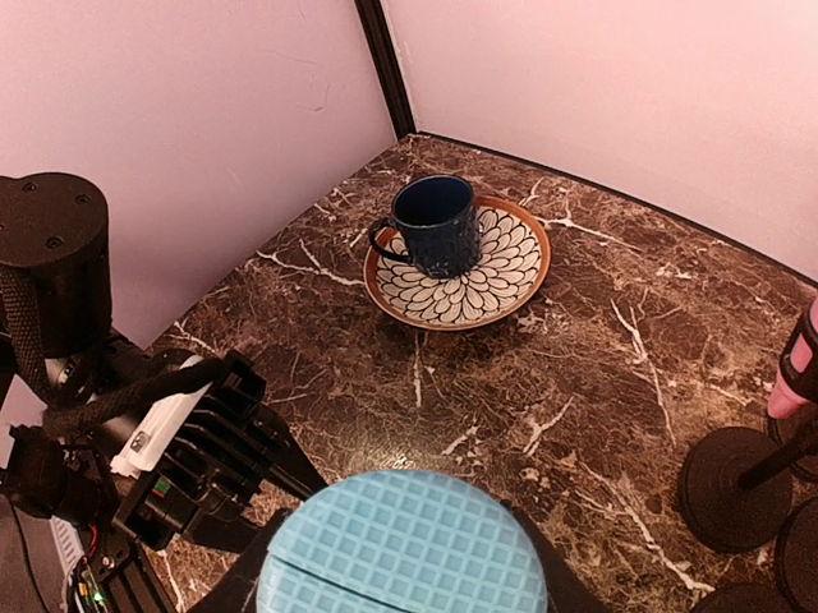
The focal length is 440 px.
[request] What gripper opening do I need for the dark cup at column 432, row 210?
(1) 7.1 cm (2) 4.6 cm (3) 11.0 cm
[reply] (3) 11.0 cm
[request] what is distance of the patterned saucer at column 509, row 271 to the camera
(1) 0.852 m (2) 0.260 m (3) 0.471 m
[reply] (3) 0.471 m
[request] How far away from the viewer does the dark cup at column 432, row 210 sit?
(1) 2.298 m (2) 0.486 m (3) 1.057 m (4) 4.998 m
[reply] (2) 0.486 m
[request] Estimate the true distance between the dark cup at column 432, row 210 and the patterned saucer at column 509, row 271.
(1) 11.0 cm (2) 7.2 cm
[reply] (1) 11.0 cm
